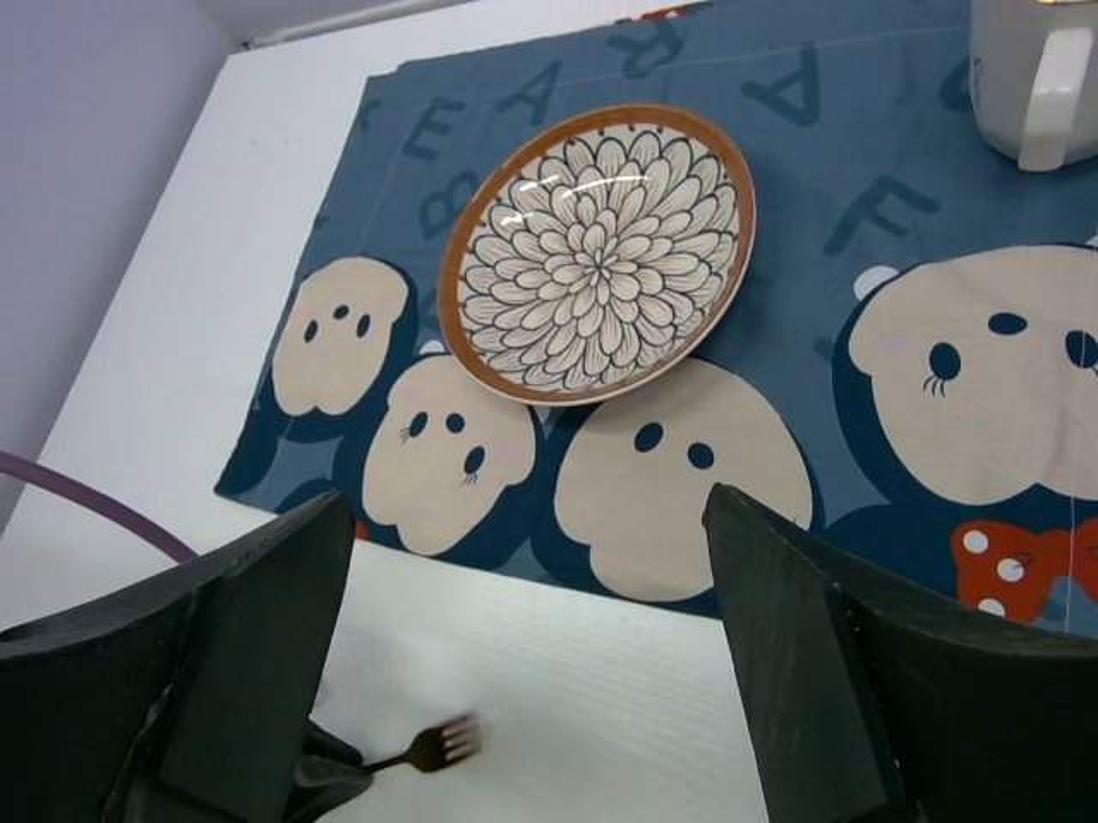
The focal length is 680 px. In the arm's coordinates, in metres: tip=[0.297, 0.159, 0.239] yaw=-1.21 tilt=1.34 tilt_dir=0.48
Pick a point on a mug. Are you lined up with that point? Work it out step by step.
Mug: pixel (1030, 78)
Spot straight below the gripper: (748, 626)
Error right in the image ≈ 0.160 m
Error up in the image ≈ 0.196 m
Image right, in the arm's axes = (cos(yaw), sin(yaw)) = (cos(-1.21), sin(-1.21)) = (0.353, -0.936)
Image up, in the arm's axes = (-sin(yaw), cos(yaw)) = (0.936, 0.353)
Move = error right × image right + error up × image up = 0.160 × (0.353, -0.936) + 0.196 × (0.936, 0.353) = (0.240, -0.081) m
New position = tip + move = (0.297, 0.159) + (0.240, -0.081) = (0.537, 0.078) m
Distance to move = √(0.240² + (-0.081)²) = 0.253 m
Lined up (within 0.02 m)? 0.253 ≥ 0.02, so no
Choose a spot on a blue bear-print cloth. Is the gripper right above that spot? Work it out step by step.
Blue bear-print cloth: pixel (807, 172)
Spot straight below the gripper: (748, 626)
Error right in the image ≈ 0.069 m
Error up in the image ≈ 0.248 m
Image right, in the arm's axes = (cos(yaw), sin(yaw)) = (cos(-1.21), sin(-1.21)) = (0.353, -0.936)
Image up, in the arm's axes = (-sin(yaw), cos(yaw)) = (0.936, 0.353)
Move = error right × image right + error up × image up = 0.069 × (0.353, -0.936) + 0.248 × (0.936, 0.353) = (0.256, 0.023) m
New position = tip + move = (0.297, 0.159) + (0.256, 0.023) = (0.553, 0.182) m
Distance to move = √(0.256² + 0.023²) = 0.257 m
Lined up (within 0.02 m)? 0.257 ≥ 0.02, so no
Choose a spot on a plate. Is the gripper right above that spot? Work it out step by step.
Plate: pixel (596, 254)
Spot straight below the gripper: (748, 626)
Error right in the image ≈ -0.063 m
Error up in the image ≈ 0.231 m
Image right, in the arm's axes = (cos(yaw), sin(yaw)) = (cos(-1.21), sin(-1.21)) = (0.353, -0.936)
Image up, in the arm's axes = (-sin(yaw), cos(yaw)) = (0.936, 0.353)
Move = error right × image right + error up × image up = -0.063 × (0.353, -0.936) + 0.231 × (0.936, 0.353) = (0.194, 0.141) m
New position = tip + move = (0.297, 0.159) + (0.194, 0.141) = (0.491, 0.300) m
Distance to move = √(0.194² + 0.141²) = 0.240 m
Lined up (within 0.02 m)? 0.240 ≥ 0.02, so no
